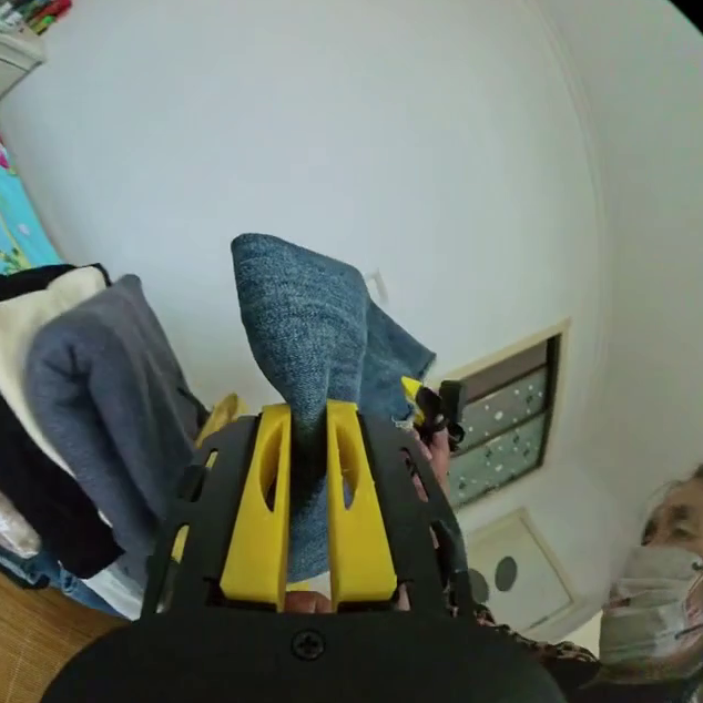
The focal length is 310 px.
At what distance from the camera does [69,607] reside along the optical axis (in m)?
0.233

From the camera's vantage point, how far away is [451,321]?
5.250ft

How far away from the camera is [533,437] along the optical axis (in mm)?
2237

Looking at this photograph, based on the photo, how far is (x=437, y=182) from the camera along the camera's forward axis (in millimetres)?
1273

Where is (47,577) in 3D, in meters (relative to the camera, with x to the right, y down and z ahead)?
(-0.410, 0.297, 0.207)

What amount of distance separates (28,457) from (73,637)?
34.5 centimetres

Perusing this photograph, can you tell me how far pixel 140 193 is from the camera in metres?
0.948

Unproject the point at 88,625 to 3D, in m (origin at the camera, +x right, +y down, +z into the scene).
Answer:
(-0.412, 0.434, 0.242)

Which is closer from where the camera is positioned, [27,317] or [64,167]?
[27,317]

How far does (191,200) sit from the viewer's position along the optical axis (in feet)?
3.386

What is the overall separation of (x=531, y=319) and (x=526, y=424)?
2.809 feet

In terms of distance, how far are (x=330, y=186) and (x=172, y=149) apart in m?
0.628

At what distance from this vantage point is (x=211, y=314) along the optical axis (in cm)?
124.0

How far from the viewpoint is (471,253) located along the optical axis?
1456 mm

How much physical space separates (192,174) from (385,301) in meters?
0.970

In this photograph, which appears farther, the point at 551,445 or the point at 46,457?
the point at 551,445

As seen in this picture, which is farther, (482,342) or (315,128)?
(482,342)

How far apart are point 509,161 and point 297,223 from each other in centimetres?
107.3

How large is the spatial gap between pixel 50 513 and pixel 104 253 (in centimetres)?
118.7

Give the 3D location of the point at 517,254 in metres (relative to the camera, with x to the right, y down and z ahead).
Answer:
(0.873, -0.523, 1.511)

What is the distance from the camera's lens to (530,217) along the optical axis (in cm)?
143.6

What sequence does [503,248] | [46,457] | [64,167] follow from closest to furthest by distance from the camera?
[46,457], [64,167], [503,248]

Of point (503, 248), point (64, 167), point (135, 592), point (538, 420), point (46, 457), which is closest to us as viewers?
point (46, 457)
